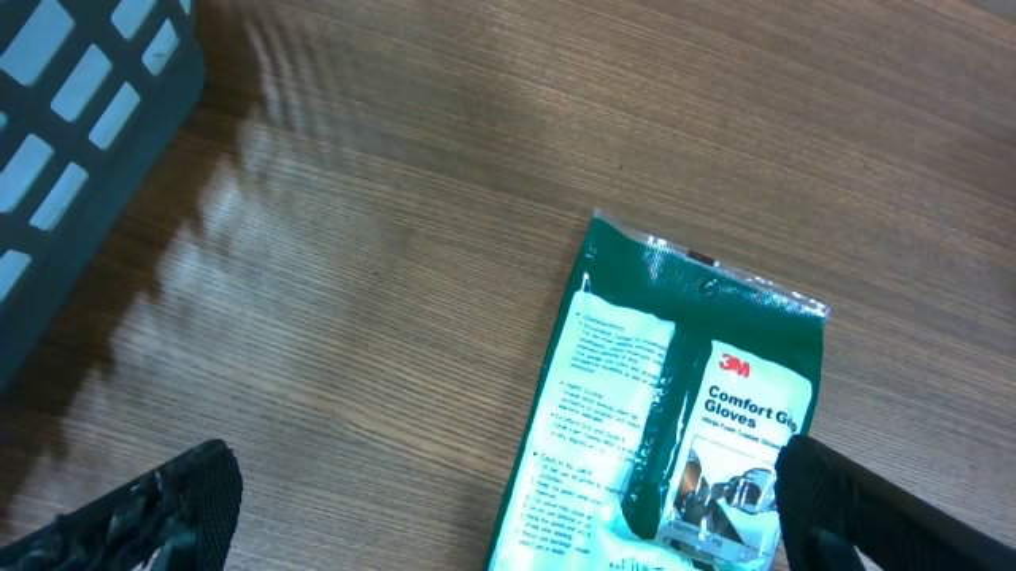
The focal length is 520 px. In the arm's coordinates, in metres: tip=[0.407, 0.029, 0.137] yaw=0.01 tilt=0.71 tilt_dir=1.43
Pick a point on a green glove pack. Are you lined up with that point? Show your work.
Green glove pack: pixel (678, 387)
Where the gripper would land if lowered straight down: (466, 435)
Gap right in the picture ≈ 0.097 m
Gap up in the picture ≈ 0.022 m
Picture right, in the arm's axes = (cos(yaw), sin(yaw)) = (cos(0.01), sin(0.01)) = (1.000, 0.010)
Picture up, in the arm's axes = (-sin(yaw), cos(yaw)) = (-0.010, 1.000)
Move = gap right * picture right + gap up * picture up = 0.097 * (1.000, 0.010) + 0.022 * (-0.010, 1.000) = (0.097, 0.023) m
New position = tip + move = (0.407, 0.029) + (0.097, 0.023) = (0.504, 0.052) m
Length of the move = sqrt(0.097^2 + 0.023^2) = 0.100 m
Lined up (within 0.02 m)? 0.100 >= 0.02, so no
